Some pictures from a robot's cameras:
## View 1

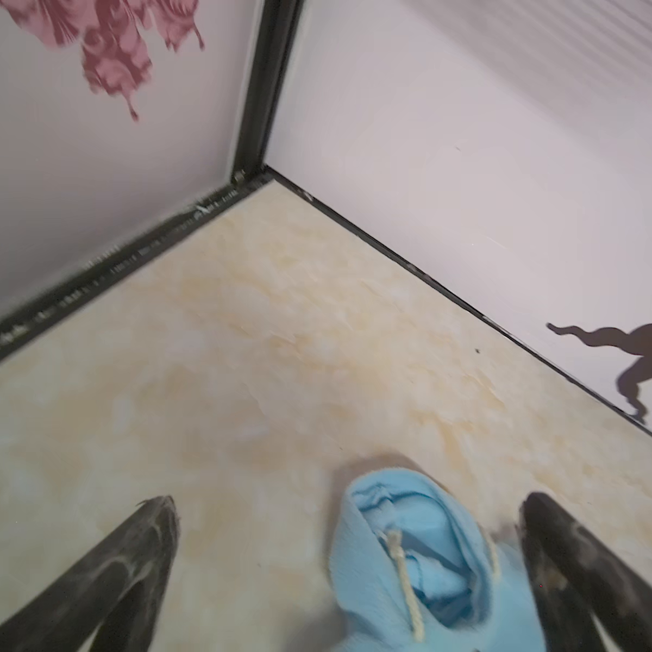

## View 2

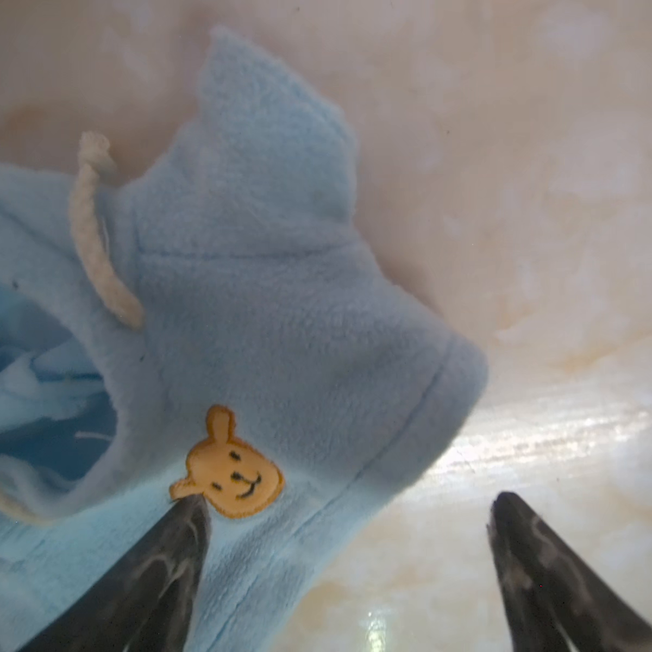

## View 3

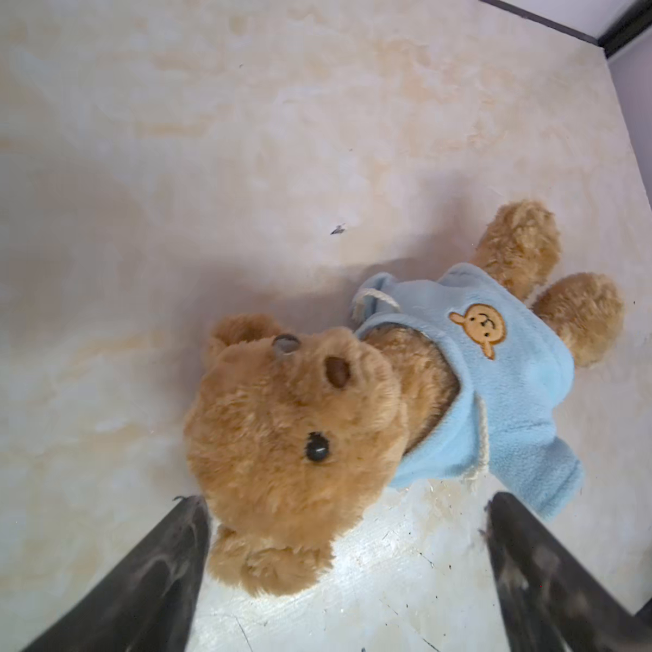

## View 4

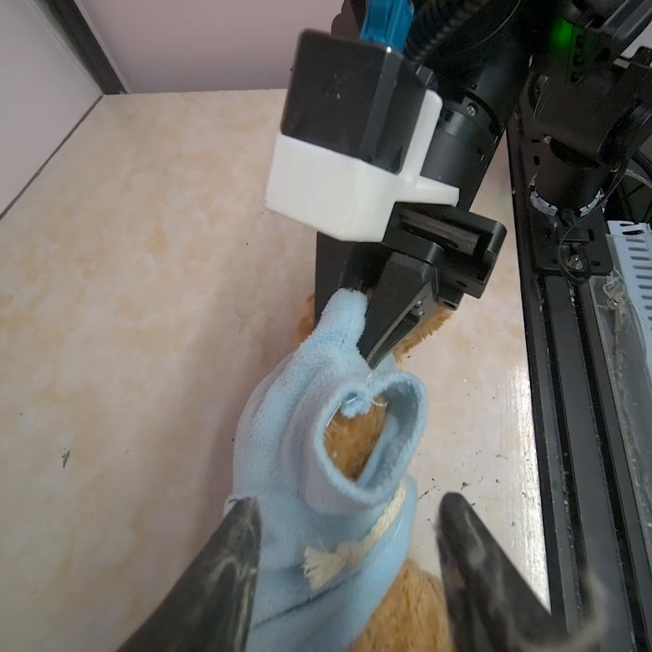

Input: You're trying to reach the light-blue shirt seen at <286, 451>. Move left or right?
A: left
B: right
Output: A
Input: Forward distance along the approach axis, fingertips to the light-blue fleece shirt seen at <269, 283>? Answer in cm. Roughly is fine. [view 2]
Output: 2 cm
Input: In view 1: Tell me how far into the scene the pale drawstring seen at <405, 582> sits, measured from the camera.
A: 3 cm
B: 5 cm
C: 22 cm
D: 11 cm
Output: C
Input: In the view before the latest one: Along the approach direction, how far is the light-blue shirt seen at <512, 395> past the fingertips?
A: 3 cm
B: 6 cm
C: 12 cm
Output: C
